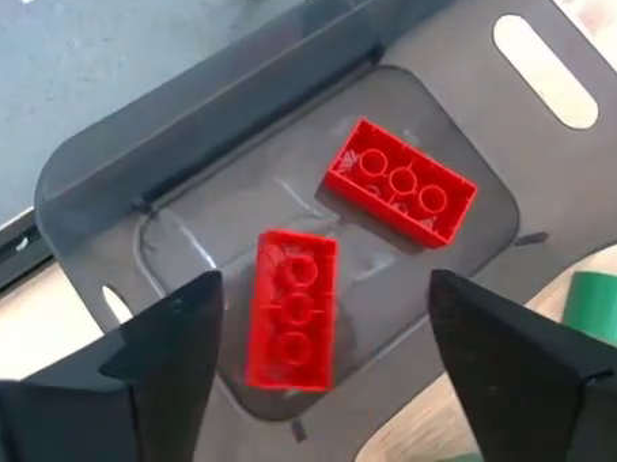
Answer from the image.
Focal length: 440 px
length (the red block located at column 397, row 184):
2.4 in
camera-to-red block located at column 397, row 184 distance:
7.8 in
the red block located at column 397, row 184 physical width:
1.4 in
